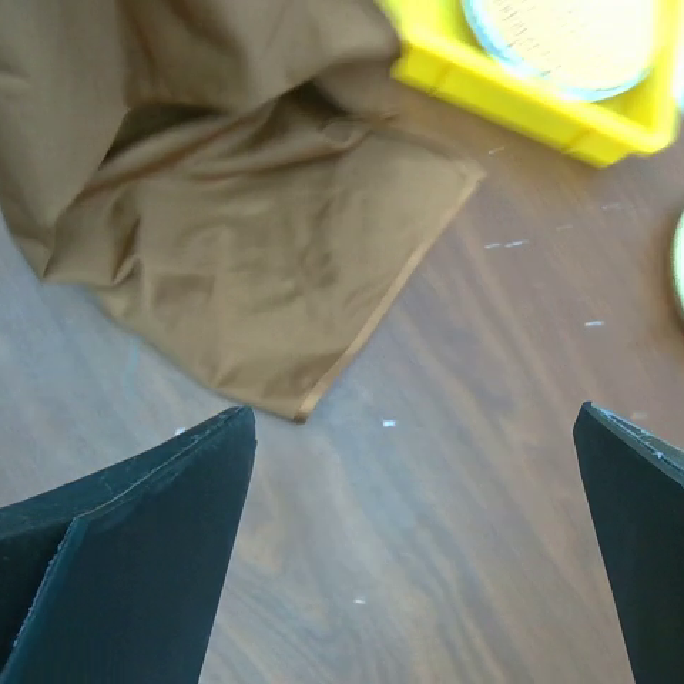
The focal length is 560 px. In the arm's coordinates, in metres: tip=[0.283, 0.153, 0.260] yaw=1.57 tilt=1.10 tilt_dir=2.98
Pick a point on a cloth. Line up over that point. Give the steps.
Cloth: at (197, 163)
Spot straight below the gripper: (312, 446)
Error right in the image ≈ -0.088 m
Error up in the image ≈ 0.196 m
Image right, in the arm's axes = (cos(yaw), sin(yaw)) = (cos(1.57), sin(1.57)) = (0.001, 1.000)
Image up, in the arm's axes = (-sin(yaw), cos(yaw)) = (-1.000, 0.001)
Move = error right * image right + error up * image up = -0.088 * (0.001, 1.000) + 0.196 * (-1.000, 0.001) = (-0.196, -0.088) m
Target = tip + move = (0.283, 0.153) + (-0.196, -0.088) = (0.087, 0.065) m
Length of the move = sqrt((-0.196)^2 + (-0.088)^2) = 0.215 m
Lined up to begin with (within 0.02 m)? 0.215 >= 0.02, so no
